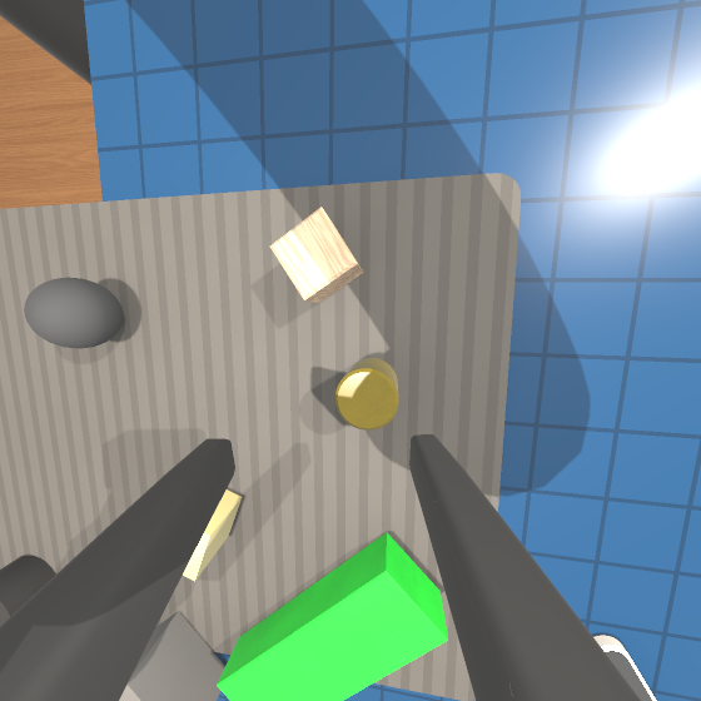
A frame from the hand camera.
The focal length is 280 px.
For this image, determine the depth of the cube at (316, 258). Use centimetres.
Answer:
13.3 cm
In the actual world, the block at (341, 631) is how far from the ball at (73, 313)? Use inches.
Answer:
9.3 in
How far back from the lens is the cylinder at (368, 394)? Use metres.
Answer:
0.133 m
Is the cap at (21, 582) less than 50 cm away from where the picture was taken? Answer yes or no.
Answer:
Yes
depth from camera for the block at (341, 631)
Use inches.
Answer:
6.3 in
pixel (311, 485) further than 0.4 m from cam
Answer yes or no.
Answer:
No
